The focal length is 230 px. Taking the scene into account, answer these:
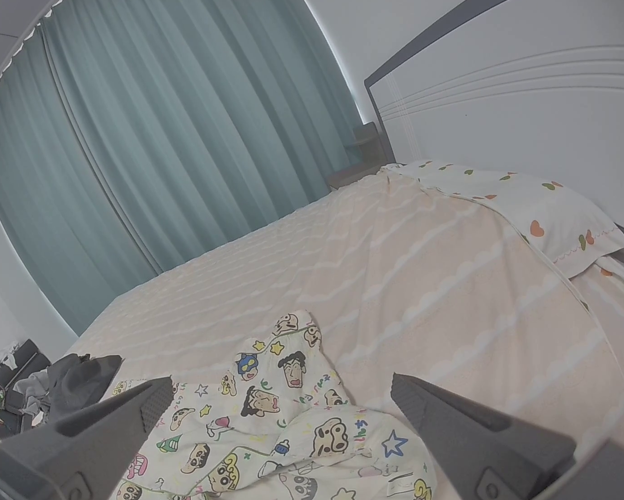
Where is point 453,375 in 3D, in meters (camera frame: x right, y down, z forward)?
(0.153, 0.127, 0.211)

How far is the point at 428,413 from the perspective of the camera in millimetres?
66

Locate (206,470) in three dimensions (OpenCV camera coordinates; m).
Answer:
(-0.117, 0.265, 0.193)

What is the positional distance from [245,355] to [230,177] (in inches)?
50.88

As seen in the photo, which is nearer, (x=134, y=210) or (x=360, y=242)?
(x=360, y=242)

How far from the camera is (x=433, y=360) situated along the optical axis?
233mm

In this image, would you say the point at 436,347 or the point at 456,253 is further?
the point at 456,253

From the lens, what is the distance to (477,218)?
29.4 cm

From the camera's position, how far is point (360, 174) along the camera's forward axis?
117.9cm

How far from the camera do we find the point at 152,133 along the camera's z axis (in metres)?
1.204

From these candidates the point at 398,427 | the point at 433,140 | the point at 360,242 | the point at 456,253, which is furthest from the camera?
the point at 433,140

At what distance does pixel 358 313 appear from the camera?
0.361m

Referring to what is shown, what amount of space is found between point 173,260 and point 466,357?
5.913 ft

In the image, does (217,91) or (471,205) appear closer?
(471,205)

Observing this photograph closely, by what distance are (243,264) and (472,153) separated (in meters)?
0.813

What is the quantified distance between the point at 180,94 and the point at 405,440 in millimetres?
1729

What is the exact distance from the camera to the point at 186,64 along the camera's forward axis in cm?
106.8

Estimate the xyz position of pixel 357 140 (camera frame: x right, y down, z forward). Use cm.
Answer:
(29.2, -67.1, 138.1)

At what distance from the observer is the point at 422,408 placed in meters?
0.070

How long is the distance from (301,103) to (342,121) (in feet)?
0.920

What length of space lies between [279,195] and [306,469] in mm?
1449

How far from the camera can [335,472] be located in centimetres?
17.3

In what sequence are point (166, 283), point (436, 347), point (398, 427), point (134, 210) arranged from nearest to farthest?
point (398, 427), point (436, 347), point (166, 283), point (134, 210)
